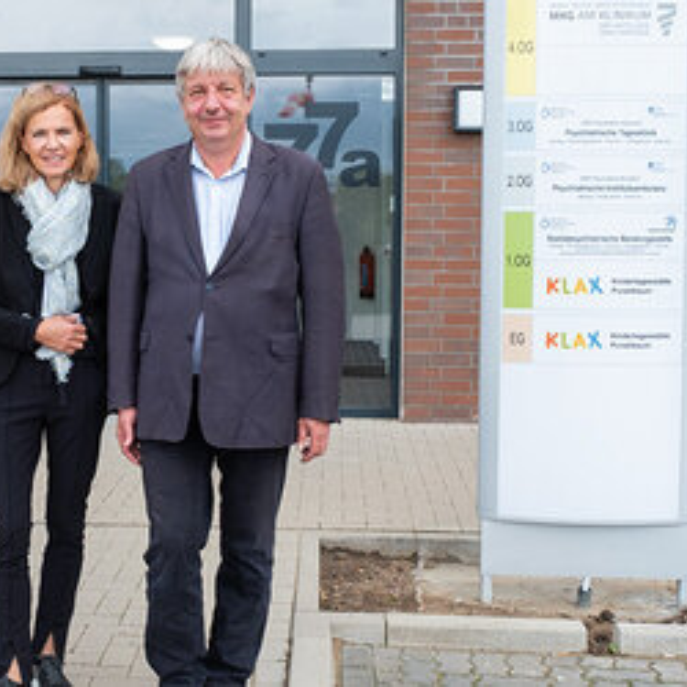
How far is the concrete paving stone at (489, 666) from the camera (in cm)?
467.2
